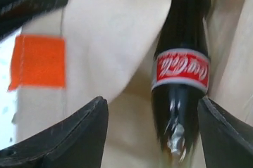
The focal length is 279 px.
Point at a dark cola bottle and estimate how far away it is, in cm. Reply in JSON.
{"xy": [180, 87], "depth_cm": 25.3}
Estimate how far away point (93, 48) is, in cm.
21.4
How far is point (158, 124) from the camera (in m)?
0.25
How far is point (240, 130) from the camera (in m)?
0.10
